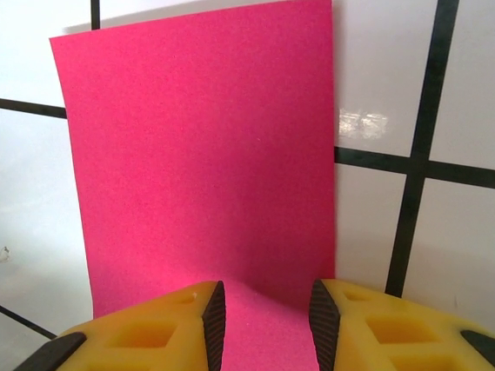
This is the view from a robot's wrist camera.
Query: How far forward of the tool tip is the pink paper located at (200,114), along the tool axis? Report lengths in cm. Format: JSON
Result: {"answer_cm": 2.6}
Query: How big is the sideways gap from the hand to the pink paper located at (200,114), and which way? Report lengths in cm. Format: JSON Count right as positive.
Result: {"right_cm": -2.0}
